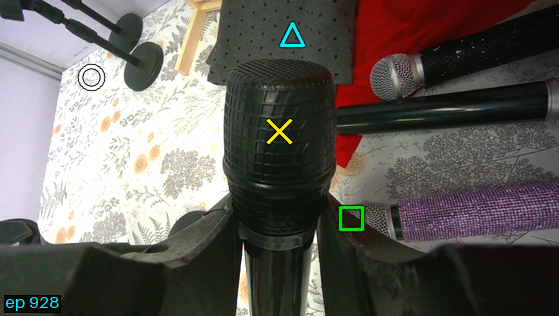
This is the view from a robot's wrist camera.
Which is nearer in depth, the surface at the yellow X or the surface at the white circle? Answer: the surface at the yellow X
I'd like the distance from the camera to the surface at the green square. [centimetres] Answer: 10.1 centimeters
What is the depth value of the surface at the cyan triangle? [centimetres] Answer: 40.9 centimeters
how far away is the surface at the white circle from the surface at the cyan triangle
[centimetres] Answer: 59.3 centimeters
